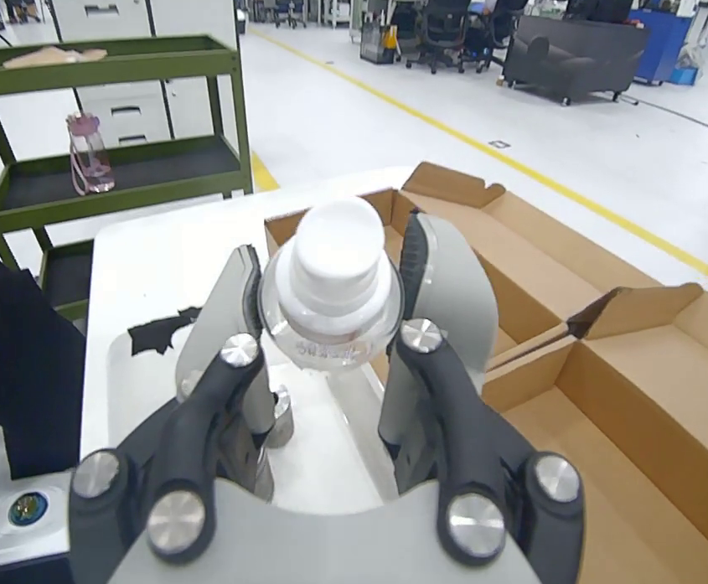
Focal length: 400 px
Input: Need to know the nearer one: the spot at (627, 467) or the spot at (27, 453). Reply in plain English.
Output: Measured from the camera, the closer of the spot at (627, 467) and the spot at (27, 453) is the spot at (627, 467).
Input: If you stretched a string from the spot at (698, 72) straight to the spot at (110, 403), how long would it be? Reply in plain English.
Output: The distance from the spot at (698, 72) to the spot at (110, 403) is 541.9 centimeters.
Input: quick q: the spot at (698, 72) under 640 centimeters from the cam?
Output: Yes
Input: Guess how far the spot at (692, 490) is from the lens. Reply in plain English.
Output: The picture puts the spot at (692, 490) at a depth of 32.2 centimeters.
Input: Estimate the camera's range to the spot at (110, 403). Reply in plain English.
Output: From the lens, the spot at (110, 403) is about 30.8 centimeters away.
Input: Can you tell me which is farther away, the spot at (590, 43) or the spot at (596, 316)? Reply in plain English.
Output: Between the spot at (590, 43) and the spot at (596, 316), the one lying at greater depth is the spot at (590, 43).
